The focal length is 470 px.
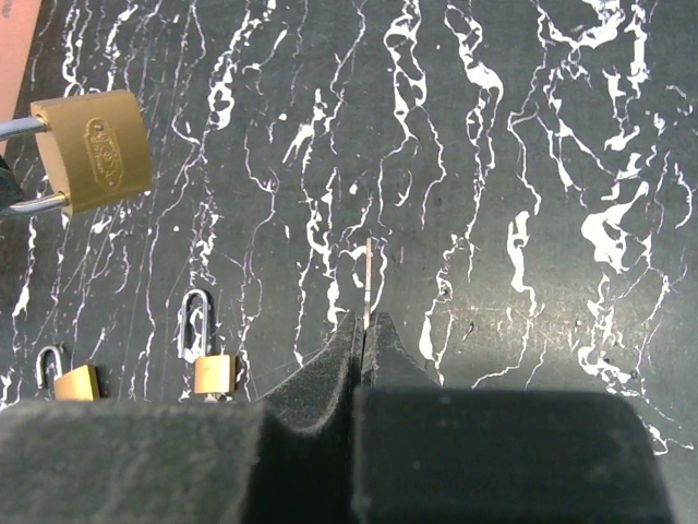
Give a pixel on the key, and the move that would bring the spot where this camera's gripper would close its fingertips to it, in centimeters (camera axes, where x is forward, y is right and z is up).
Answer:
(368, 273), offset (18.3, 0.8, 1.1)

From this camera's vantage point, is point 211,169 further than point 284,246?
Yes

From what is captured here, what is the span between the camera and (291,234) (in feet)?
1.183

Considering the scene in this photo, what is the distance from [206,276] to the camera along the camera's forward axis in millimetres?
381

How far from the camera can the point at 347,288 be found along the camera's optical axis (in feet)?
1.100

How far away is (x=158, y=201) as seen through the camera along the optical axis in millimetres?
413

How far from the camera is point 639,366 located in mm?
260

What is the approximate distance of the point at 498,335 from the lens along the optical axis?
0.292 m

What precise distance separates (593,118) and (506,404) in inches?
12.55

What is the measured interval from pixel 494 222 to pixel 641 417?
0.145m

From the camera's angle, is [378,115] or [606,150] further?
[378,115]

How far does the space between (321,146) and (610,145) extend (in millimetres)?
203

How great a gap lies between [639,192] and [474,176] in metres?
0.103

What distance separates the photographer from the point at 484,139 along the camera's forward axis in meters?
0.320

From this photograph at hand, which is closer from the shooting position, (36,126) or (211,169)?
(36,126)

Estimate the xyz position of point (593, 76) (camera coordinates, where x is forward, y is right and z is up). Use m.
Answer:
(0.300, 0.163, 0.123)

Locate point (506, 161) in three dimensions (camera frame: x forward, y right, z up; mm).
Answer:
(311, 107, 68)

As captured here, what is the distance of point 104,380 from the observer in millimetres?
398
